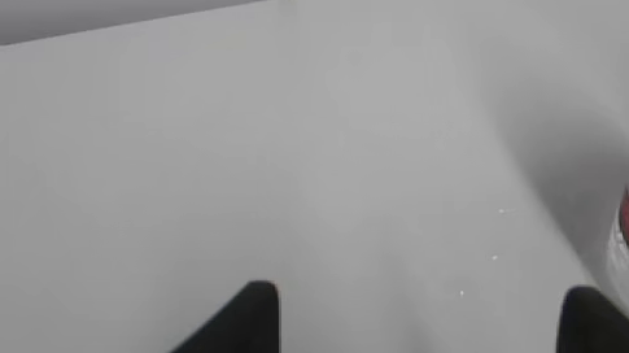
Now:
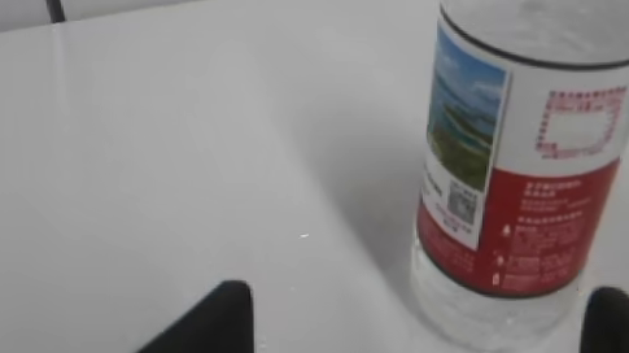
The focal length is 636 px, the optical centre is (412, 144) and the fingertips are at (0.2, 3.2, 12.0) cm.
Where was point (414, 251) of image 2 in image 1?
[614, 241]
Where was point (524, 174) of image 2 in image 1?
out of view
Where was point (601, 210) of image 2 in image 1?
out of view
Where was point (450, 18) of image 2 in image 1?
out of view
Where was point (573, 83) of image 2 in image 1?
out of view
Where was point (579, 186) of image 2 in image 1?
out of view
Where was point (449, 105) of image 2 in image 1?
out of view
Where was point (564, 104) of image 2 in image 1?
out of view
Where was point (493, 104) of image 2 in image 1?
out of view
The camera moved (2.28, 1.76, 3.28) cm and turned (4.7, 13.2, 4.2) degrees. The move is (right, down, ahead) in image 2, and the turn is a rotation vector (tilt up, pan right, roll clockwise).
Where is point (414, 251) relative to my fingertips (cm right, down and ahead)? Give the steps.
In image 1: (614, 241)
Lens distortion: small
With the camera's turn undone = (614, 241) rotated by (-4.7, -13.2, -4.2) degrees = (471, 280)
Shift in x = 471 - 414 = 57 px
Pixels from centre = 471 - 412 = 59 px
Depth = (focal length * move right - pixels from centre * move ahead) / shift = (636 * 2.28 - 59 * 3.28) / 57 = (1450.08 - 193.52) / 57 = 1256.56 / 57 = 22.0 cm
Right of the camera = (x - centre x) * depth / focal length = (414 - 412) * 22.0 / 636 = 0.1 cm
Down from the camera = (y - centre y) * depth / focal length = (251 - 144) * 22.0 / 636 = 3.7 cm
From the fingertips = (right, down, depth) - fingertips = (0.1, 3.7, 22.0) - (0.2, 3.2, 12.0) = (-0.1, 0.5, 10.0) cm
Between the fingers? no
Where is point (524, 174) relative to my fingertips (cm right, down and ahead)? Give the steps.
In image 1: out of view, so can't triangulate
Estimated depth ≈ 17.0 cm
Right of the camera = (x - centre x) * depth / focal length = (524 - 412) * 17.0 / 636 = 3.0 cm
Down from the camera = (y - centre y) * depth / focal length = (174 - 144) * 17.0 / 636 = 0.8 cm
From the fingertips = (right, down, depth) - fingertips = (3.0, 0.8, 17.0) - (0.2, 3.2, 12.0) = (2.8, -2.4, 5.0) cm
Between the fingers? no
